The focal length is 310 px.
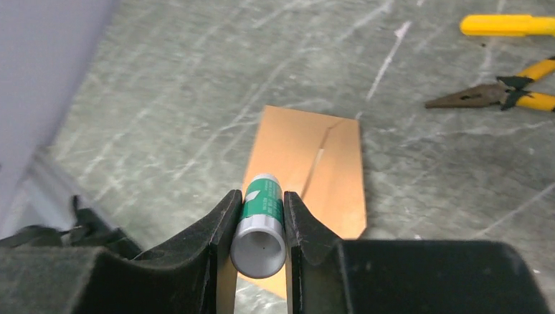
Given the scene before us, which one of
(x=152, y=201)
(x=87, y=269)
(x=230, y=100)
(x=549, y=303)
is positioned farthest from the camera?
(x=152, y=201)

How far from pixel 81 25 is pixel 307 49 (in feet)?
1.448

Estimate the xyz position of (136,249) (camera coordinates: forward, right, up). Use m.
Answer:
(0.463, -0.212, -0.139)

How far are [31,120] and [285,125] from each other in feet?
1.652

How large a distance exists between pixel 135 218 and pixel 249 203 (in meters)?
0.414

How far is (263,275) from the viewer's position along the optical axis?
0.115m

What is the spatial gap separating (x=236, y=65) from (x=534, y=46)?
1.113 feet

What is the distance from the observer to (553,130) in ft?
0.931

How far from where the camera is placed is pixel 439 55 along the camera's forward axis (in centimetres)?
33.3

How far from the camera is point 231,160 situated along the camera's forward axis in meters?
0.422

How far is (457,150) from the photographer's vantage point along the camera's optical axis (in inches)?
12.34

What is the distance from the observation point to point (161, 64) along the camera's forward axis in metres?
0.503

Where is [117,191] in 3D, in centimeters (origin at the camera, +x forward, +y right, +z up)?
(50.4, -26.1, -5.6)

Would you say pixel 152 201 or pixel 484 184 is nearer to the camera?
pixel 484 184

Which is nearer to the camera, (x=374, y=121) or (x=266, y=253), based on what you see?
(x=266, y=253)

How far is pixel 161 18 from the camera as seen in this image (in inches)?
20.42

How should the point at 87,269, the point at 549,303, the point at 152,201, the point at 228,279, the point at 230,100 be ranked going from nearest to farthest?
the point at 87,269 < the point at 228,279 < the point at 549,303 < the point at 230,100 < the point at 152,201

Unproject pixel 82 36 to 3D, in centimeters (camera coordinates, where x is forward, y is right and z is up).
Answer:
(57.2, -36.2, 22.3)

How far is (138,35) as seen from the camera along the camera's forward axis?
1.766ft

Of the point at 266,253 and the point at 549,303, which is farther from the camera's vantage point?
the point at 549,303

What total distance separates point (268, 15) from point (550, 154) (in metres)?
0.359

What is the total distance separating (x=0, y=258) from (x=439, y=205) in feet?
1.122

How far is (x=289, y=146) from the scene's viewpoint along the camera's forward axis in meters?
0.387
